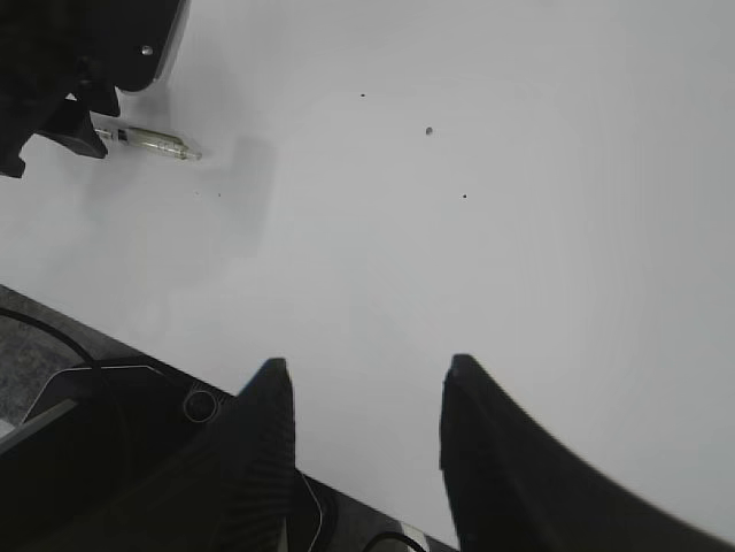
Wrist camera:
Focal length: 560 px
1. From this vantage point, how far off is the point at (148, 288)?
The depth is 40 centimeters.
2. From this vantage point, how far off is the point at (412, 335)?
The depth is 39 centimeters.
3. From this vantage point, how far off is the point at (223, 346)?
The depth is 39 centimeters.
4. From this vantage point, how far off is the point at (160, 176)?
The depth is 42 centimeters.
5. From this vantage point, how far off is the point at (114, 367)?
The depth is 106 centimeters.
